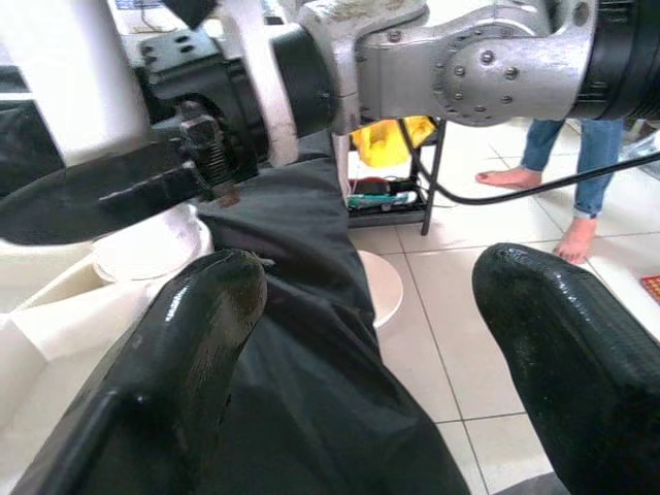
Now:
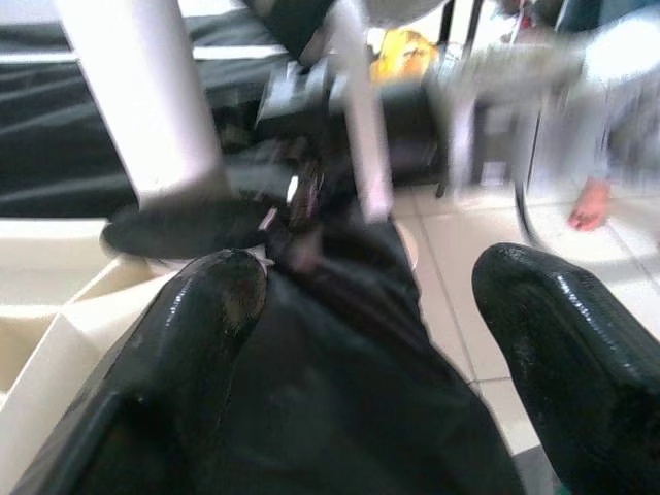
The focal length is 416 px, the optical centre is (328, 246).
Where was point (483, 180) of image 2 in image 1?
moved
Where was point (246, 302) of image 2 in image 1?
on the gripper
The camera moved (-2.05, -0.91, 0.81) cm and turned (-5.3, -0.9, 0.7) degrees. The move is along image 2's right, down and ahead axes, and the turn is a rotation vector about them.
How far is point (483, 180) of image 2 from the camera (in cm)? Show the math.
Same point in image 1: it moved, so can't triangulate
Depth ≈ 16.4 cm
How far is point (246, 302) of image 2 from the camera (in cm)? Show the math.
Same point in image 1: it moves with the camera, so can't triangulate
Depth ≈ 8.7 cm
